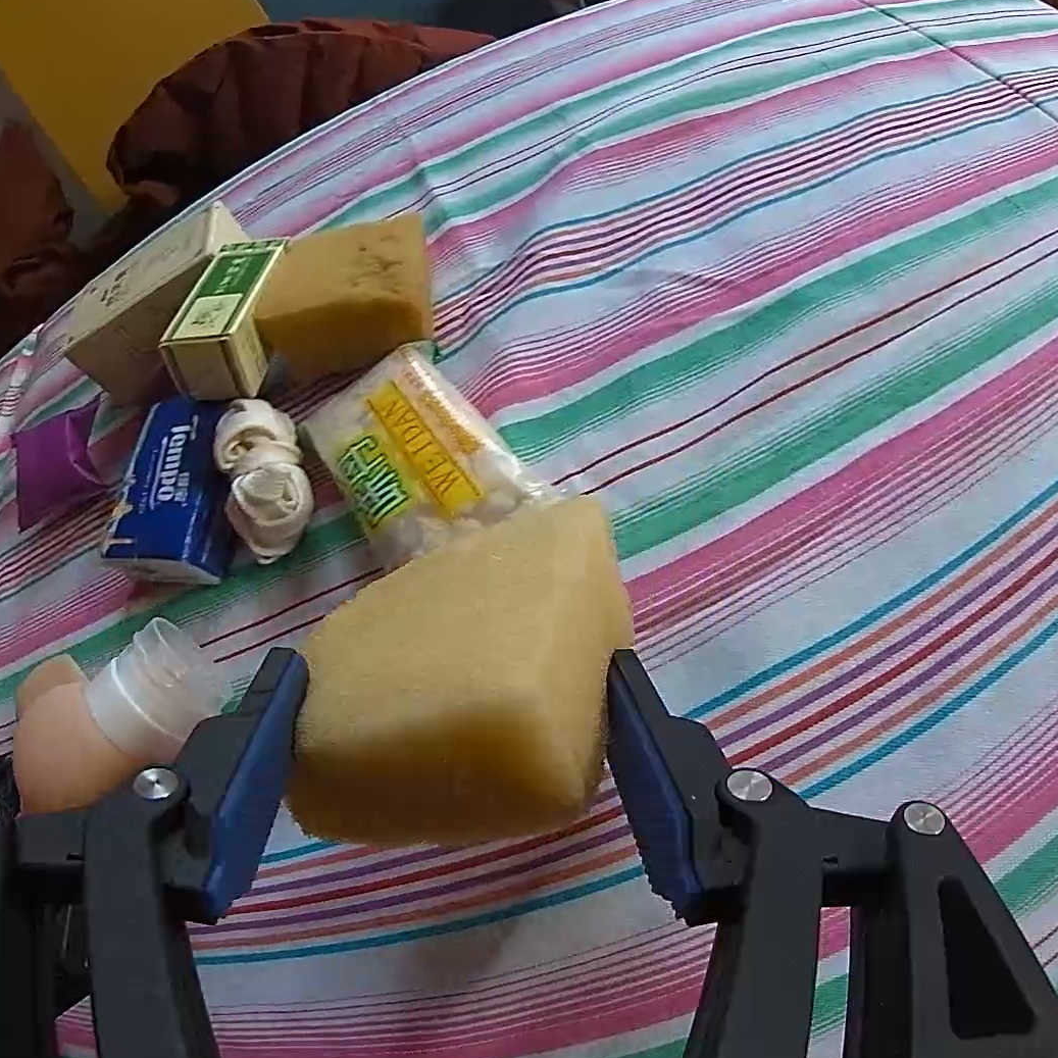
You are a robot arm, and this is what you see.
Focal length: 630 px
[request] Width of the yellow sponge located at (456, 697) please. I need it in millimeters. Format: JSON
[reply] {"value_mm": 56}
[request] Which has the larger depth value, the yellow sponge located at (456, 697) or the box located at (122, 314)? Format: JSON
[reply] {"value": "box"}
